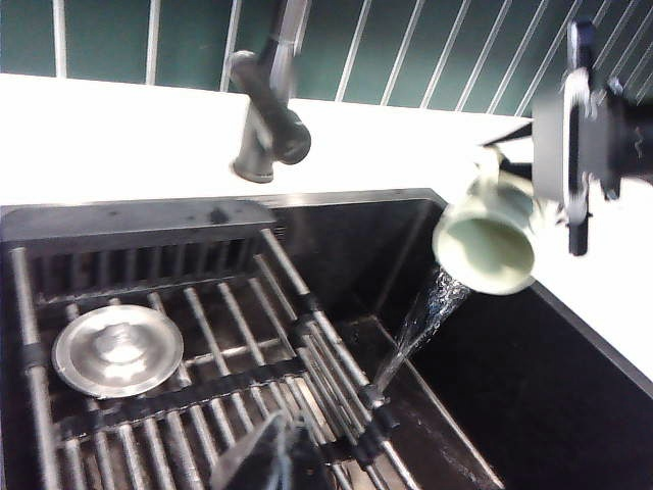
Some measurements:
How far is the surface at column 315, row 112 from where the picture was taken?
approximately 587 millimeters

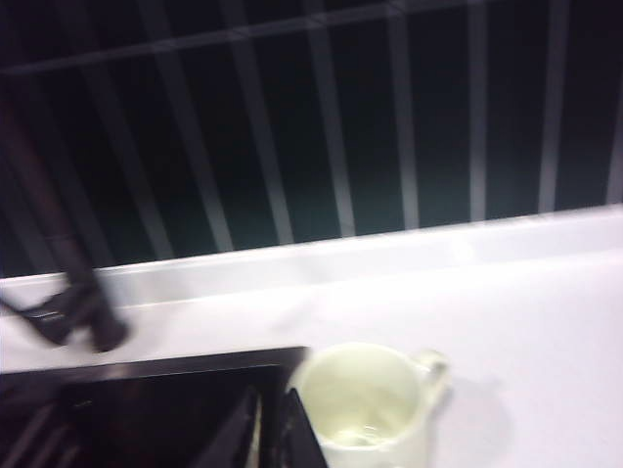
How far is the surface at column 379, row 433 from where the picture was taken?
approximately 355 millimeters

